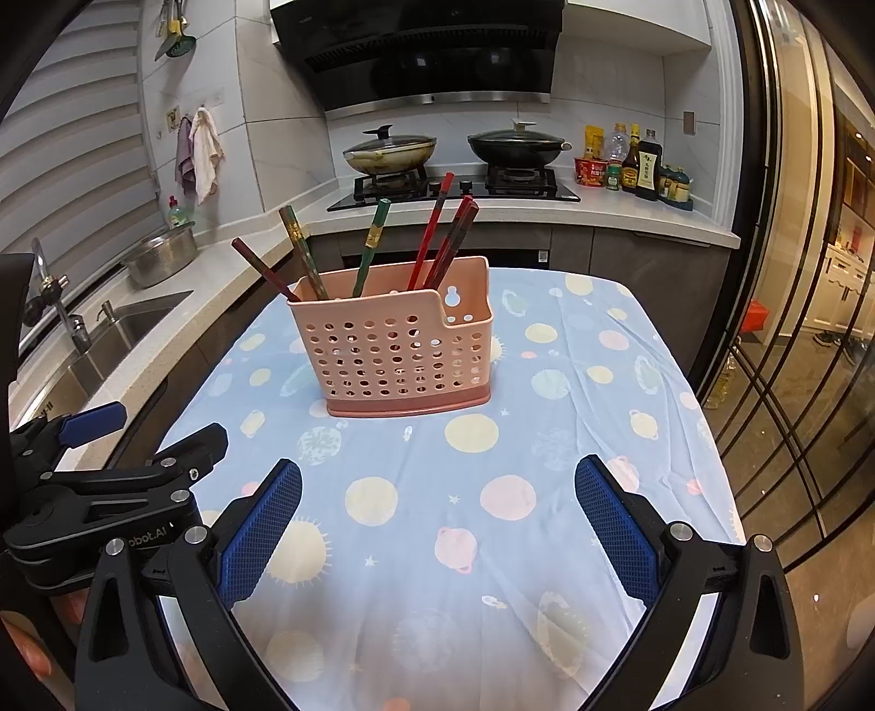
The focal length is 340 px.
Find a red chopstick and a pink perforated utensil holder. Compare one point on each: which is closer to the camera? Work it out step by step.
Red chopstick: at (444, 186), depth ≈ 28.5 cm
Pink perforated utensil holder: at (390, 351), depth ≈ 31.3 cm
Depths: 28.5 < 31.3
Answer: red chopstick
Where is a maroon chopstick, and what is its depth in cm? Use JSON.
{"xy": [284, 290], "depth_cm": 27.5}
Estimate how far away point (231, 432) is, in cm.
35.2
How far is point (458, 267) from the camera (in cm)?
32.6
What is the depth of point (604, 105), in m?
0.947
